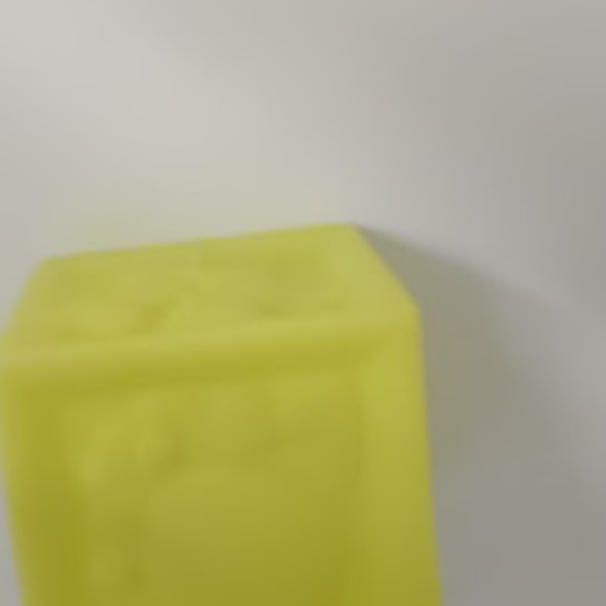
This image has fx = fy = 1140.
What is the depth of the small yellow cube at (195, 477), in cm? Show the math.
Actual size ≈ 5.4 cm
Edges: (10, 492), (427, 459)
Apparent size = √((427 - 10)² + (492 - 459)²) = 418 px
Depth = focal length · actual size / apparent size = 1140 · 5.4 / 418 = 14.7 cm
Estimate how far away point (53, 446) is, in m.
0.15
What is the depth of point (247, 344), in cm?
14.6
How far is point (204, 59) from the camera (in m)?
0.18
